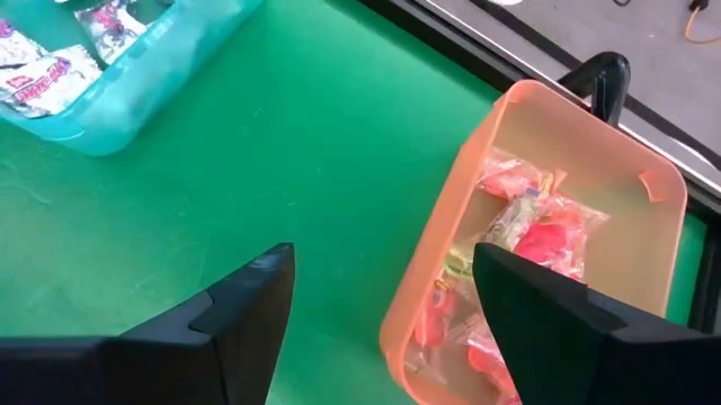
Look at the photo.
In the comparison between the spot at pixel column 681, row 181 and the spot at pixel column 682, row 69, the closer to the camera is the spot at pixel column 681, row 181.
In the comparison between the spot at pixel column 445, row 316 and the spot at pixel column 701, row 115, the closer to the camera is the spot at pixel column 445, row 316.
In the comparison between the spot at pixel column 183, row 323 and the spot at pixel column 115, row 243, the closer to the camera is the spot at pixel column 183, row 323.
